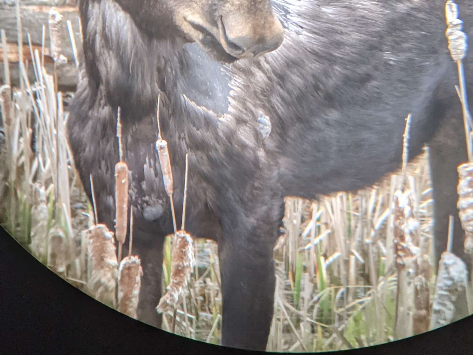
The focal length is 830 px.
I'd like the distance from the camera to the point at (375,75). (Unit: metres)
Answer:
About 1.68 m
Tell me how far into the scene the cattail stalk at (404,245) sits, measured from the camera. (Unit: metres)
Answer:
About 1.66 m
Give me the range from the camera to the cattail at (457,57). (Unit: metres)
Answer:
About 1.65 m
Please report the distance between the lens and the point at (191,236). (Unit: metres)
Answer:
About 1.69 m
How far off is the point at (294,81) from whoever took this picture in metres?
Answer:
About 1.67 m
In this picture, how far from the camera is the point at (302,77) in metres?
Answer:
About 1.67 m
